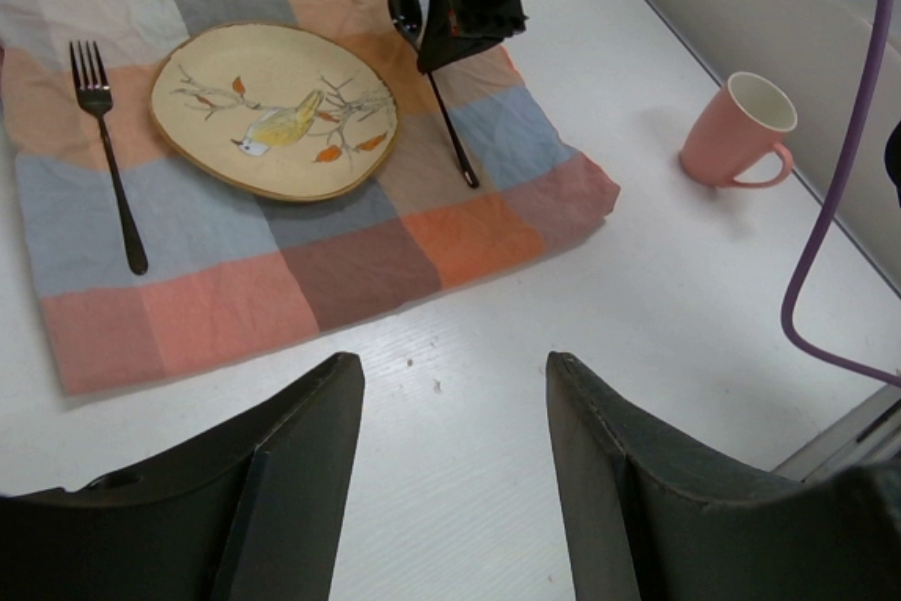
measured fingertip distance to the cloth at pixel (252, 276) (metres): 0.34
